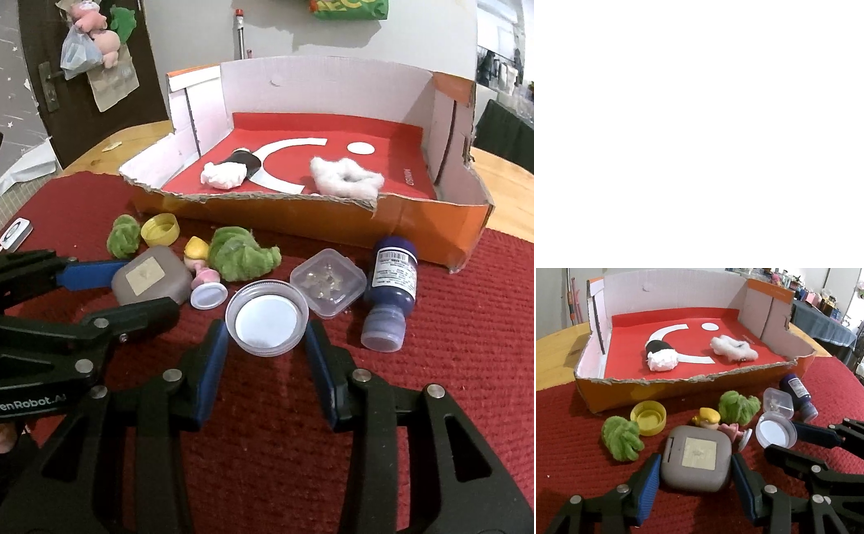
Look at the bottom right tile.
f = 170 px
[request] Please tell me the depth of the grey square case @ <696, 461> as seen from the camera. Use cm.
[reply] 10.5 centimeters
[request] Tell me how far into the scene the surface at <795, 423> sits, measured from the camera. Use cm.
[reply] 14.4 centimeters
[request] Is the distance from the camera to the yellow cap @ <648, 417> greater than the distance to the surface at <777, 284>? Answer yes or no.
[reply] no
